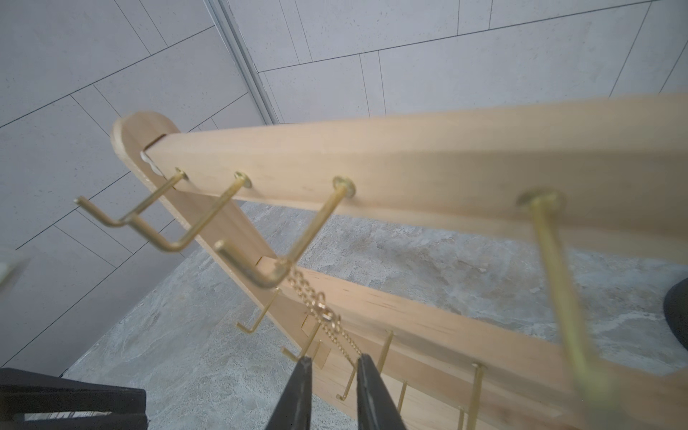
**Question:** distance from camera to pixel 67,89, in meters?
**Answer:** Seen from the camera, pixel 67,89 lies at a depth of 0.398 meters.

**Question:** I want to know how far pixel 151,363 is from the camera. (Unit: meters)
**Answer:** Pixel 151,363 lies at roughly 0.381 meters from the camera.

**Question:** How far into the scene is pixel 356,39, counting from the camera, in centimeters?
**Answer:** The camera is separated from pixel 356,39 by 41.3 centimeters.

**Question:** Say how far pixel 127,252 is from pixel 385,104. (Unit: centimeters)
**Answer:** The straight-line distance between pixel 127,252 and pixel 385,104 is 59.8 centimeters.

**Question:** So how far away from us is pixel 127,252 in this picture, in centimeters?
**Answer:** The z-distance from the camera to pixel 127,252 is 50.8 centimeters.

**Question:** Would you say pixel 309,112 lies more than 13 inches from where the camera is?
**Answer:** Yes.

